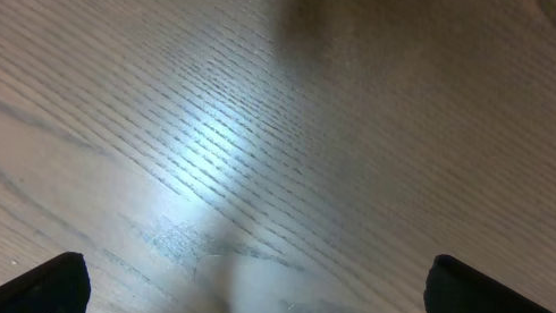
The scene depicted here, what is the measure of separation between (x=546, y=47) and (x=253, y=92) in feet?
0.464

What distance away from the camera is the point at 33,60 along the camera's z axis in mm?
198

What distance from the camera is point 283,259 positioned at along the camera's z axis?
0.235 m

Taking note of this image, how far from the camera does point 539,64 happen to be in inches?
7.16

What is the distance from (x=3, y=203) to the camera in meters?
0.236

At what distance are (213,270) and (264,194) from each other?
0.067 meters

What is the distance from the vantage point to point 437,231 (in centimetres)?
21.9

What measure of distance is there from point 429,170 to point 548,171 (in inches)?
2.34

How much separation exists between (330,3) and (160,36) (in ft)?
0.292

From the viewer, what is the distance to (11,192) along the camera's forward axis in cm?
23.2

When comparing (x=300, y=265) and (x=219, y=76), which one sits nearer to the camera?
(x=219, y=76)

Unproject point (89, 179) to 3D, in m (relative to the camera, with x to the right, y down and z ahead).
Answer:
(-0.119, 0.015, 0.224)

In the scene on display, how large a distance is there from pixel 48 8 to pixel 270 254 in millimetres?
191

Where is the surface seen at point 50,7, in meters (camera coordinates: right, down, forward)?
(-0.123, -0.080, 0.187)

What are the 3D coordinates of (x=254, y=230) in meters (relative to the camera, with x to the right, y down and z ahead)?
(-0.015, 0.046, 0.229)

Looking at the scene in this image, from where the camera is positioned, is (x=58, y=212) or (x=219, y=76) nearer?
(x=219, y=76)

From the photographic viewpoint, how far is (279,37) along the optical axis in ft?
0.608

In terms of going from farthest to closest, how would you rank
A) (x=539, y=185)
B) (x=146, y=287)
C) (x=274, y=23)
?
(x=146, y=287)
(x=539, y=185)
(x=274, y=23)

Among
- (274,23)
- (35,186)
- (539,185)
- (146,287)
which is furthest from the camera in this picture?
(146,287)

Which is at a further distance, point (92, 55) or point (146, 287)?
point (146, 287)

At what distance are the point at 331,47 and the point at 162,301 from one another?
0.203 metres

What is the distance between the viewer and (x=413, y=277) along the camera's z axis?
232 millimetres

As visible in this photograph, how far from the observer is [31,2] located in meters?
0.186
